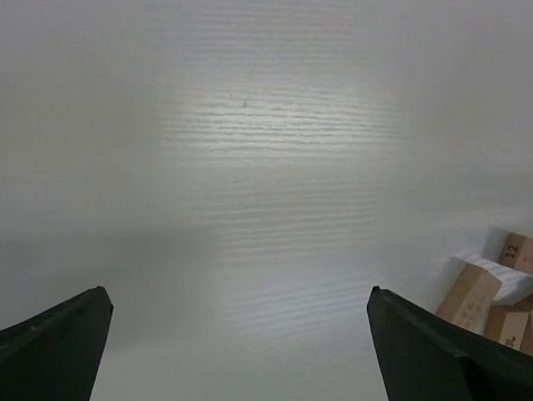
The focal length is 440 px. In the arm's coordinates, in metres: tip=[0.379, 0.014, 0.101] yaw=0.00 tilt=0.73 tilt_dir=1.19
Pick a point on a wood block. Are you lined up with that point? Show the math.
Wood block: at (531, 256)
Going straight down, the gripper lands at: (188, 246)
Error right in the image ≈ 0.244 m
Error up in the image ≈ -0.025 m
Image right, in the arm's axes = (cos(yaw), sin(yaw)) = (cos(0.00), sin(0.00)) = (1.000, 0.000)
Image up, in the arm's axes = (-sin(yaw), cos(yaw)) = (0.000, 1.000)
Move = error right · image right + error up · image up = 0.244 · (1.000, 0.000) + (-0.025) · (0.000, 1.000) = (0.244, -0.025) m
Target = tip + move = (0.379, 0.014) + (0.244, -0.025) = (0.623, -0.011) m
Distance to move = √(0.244² + (-0.025)²) = 0.245 m
Lined up (within 0.02 m)? 0.245 ≥ 0.02, so no
